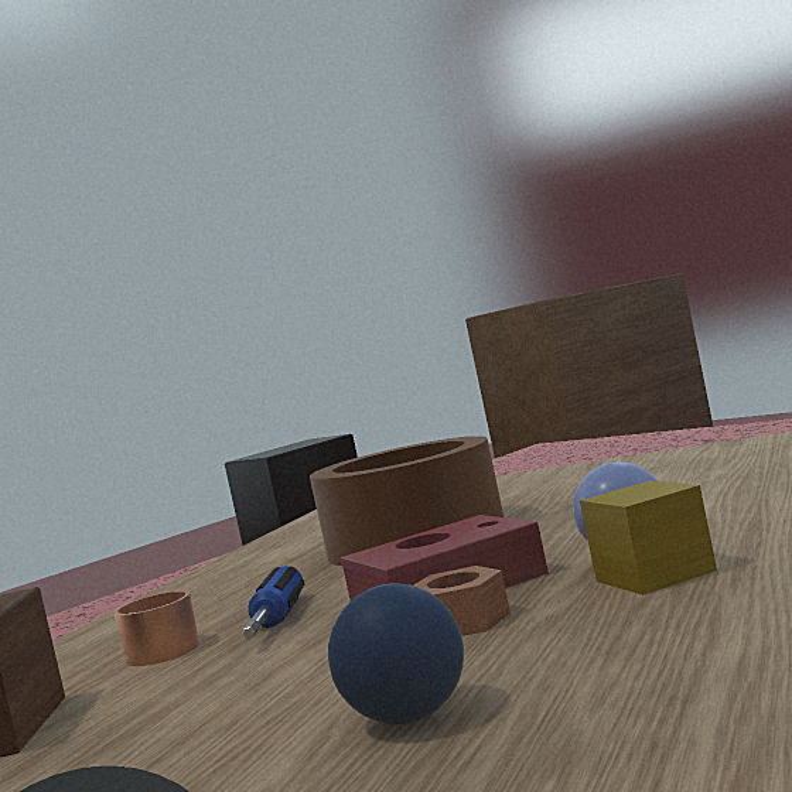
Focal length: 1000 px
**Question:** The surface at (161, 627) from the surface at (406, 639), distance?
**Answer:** roughly 17.6 centimeters

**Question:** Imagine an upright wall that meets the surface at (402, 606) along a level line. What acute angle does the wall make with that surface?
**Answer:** roughly 53°

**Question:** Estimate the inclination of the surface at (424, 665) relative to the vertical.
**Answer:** roughly 0°

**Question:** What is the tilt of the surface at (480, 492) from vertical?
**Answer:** roughly 0°

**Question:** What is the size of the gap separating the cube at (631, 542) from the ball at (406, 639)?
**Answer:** roughly 9.4 centimeters

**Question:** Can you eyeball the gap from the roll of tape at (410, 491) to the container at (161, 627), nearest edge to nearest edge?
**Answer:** roughly 10.8 centimeters

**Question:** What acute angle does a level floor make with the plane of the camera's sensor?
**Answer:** roughly 87°

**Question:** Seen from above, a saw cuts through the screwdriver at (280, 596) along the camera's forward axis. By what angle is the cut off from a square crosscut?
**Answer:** roughly 85°

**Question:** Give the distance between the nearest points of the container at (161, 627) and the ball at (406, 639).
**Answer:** roughly 13.8 centimeters

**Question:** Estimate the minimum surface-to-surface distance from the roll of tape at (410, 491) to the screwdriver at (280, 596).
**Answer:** roughly 5.0 centimeters

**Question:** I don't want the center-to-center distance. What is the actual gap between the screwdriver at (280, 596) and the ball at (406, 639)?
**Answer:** roughly 10.1 centimeters

